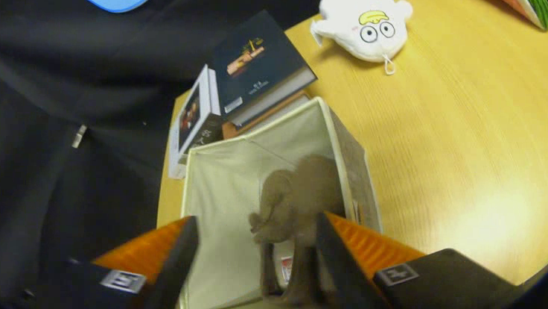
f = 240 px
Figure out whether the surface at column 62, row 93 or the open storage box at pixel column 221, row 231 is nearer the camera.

The closer one is the open storage box at pixel column 221, row 231.

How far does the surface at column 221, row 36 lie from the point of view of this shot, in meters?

Around 0.655 meters.

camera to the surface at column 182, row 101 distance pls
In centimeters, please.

Depth: 81.4 centimeters.

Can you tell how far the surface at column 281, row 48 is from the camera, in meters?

It's 0.378 meters away.

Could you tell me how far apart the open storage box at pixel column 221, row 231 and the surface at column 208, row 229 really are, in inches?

I get 1.0 inches.

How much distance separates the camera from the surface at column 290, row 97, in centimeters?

Close to 37.6 centimeters.

